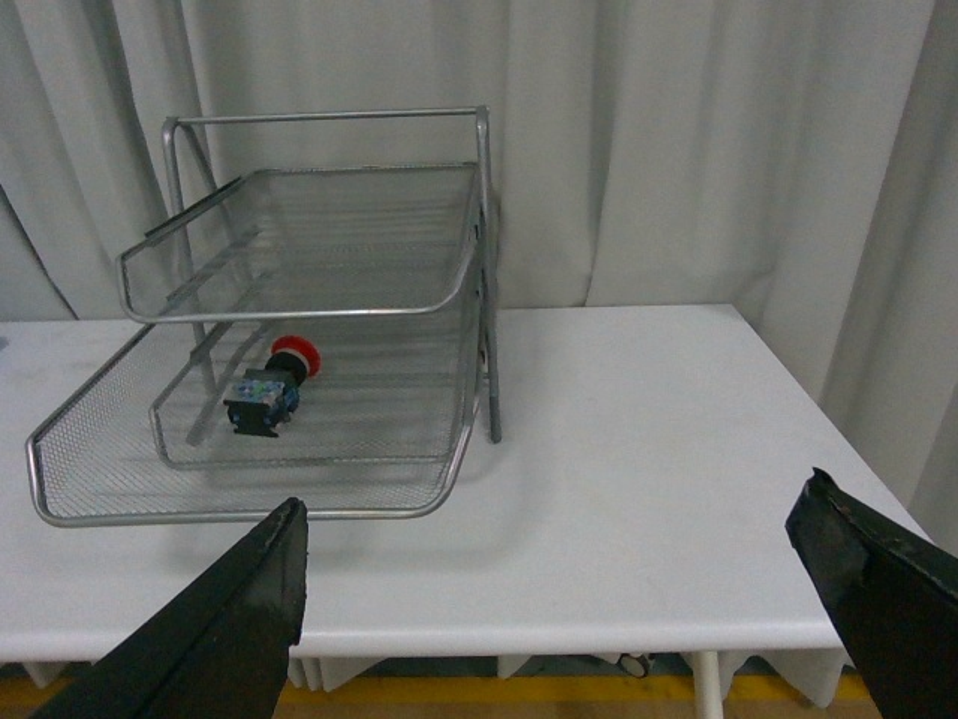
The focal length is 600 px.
Find: distance between gripper tips and the button seen at x=273, y=387.
(A) 23 inches (B) 13 inches (C) 8 inches (D) 4 inches
Answer:
B
